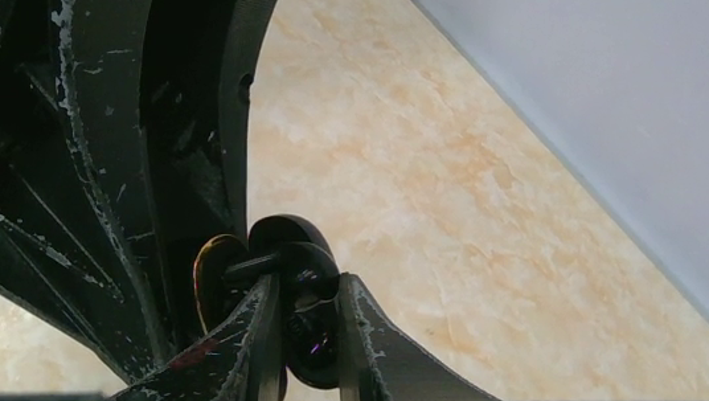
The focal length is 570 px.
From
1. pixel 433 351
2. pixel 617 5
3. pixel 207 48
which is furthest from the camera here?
pixel 617 5

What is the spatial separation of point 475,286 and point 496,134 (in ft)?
0.638

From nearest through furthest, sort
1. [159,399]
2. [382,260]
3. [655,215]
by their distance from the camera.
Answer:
[159,399] → [382,260] → [655,215]

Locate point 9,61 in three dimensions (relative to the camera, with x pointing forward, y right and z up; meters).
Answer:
(0.106, -0.066, 0.027)

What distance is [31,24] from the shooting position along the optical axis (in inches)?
4.01

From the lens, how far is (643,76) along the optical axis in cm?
56.9

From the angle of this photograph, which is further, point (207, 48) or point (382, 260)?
point (382, 260)

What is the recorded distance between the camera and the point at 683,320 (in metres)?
0.565

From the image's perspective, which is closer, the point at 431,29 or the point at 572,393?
the point at 572,393

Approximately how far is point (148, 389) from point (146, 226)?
61 millimetres

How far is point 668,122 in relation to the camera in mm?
566

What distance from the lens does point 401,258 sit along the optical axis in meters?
0.504

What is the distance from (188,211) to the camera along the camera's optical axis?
0.154 metres

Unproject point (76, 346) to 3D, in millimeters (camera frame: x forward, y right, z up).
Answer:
(383, -193, -101)

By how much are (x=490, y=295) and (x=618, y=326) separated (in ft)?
0.429

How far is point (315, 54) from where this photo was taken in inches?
24.08

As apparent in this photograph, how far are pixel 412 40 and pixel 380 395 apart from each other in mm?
638

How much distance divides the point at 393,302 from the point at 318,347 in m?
0.345

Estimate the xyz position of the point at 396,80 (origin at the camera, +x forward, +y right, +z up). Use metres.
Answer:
(0.627, 0.044, 0.131)

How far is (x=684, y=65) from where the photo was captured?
537mm

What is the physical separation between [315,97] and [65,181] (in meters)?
0.461

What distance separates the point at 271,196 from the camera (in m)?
0.498

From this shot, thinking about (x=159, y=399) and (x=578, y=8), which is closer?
(x=159, y=399)
